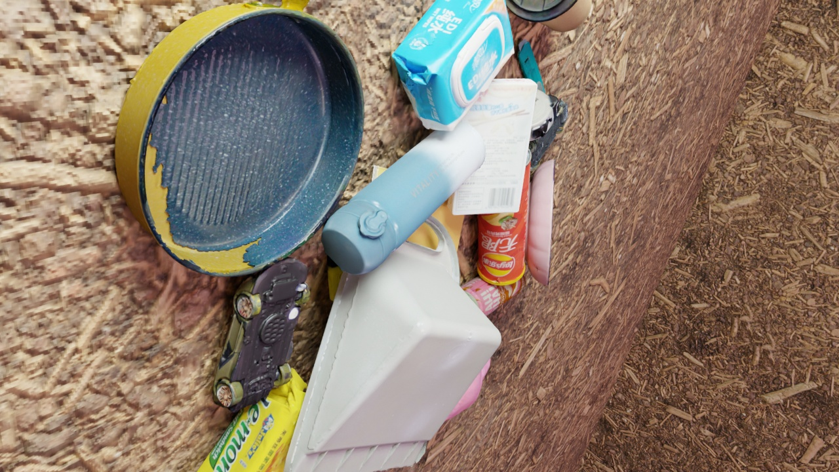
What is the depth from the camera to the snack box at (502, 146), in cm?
68.9
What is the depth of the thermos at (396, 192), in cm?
58.4
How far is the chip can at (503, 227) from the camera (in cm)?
82.4
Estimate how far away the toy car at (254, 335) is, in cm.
53.6
